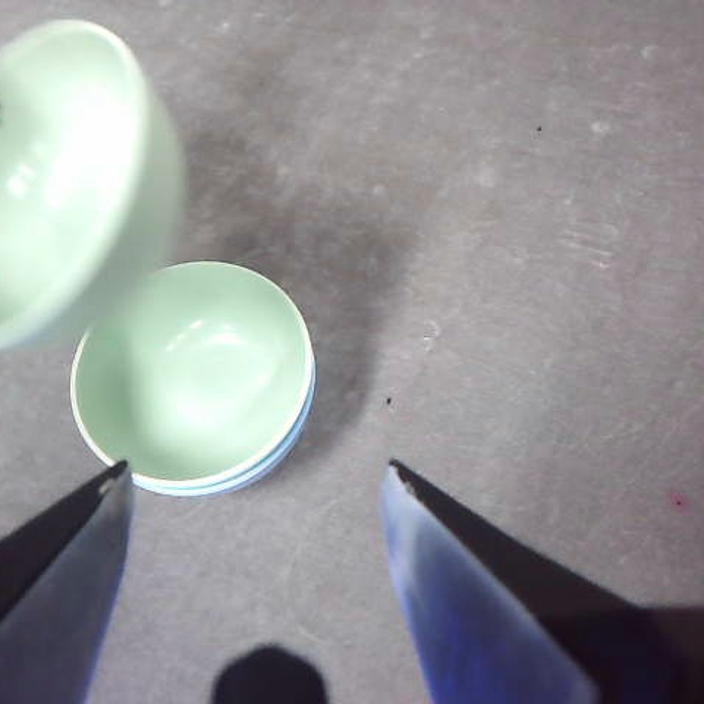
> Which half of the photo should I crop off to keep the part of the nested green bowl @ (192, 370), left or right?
right
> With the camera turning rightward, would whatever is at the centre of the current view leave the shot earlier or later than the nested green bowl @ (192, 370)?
later
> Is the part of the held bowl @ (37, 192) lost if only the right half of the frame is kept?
yes
